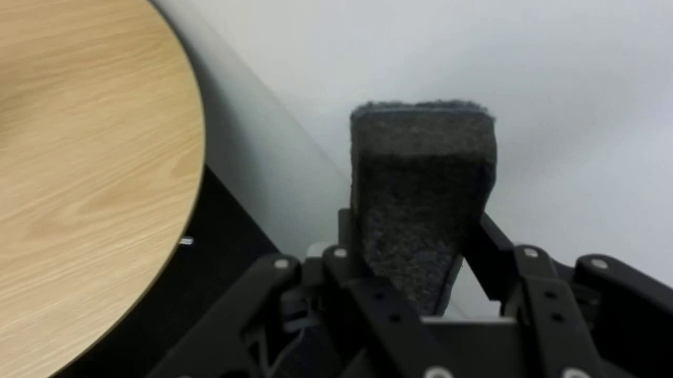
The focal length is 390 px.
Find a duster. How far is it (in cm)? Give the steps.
Location: (426, 174)
Opposite edges: (351, 208), (485, 207)
Span in the image = √((485 - 351)² + (208 - 207)²) = 134 px
True span ≈ 4.8 cm
Depth = focal length × true span / span in the image = 390 × 4.8 / 134 = 14.0 cm
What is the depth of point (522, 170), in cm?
28.2
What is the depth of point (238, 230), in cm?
132.2
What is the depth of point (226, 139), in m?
0.896
